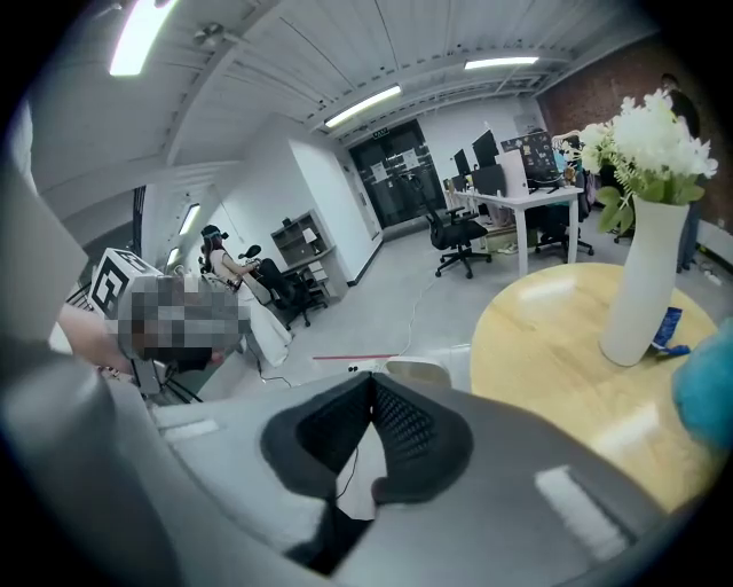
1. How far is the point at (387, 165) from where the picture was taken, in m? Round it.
That's 3.90 meters.
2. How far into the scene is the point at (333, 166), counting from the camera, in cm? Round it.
About 288 centimeters from the camera.
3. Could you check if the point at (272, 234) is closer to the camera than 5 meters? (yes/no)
yes
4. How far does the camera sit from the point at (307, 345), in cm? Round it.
180 centimeters or so.
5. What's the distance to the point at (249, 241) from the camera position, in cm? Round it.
I'd estimate 281 centimeters.
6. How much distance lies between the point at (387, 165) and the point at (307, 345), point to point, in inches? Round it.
I get 176 inches.
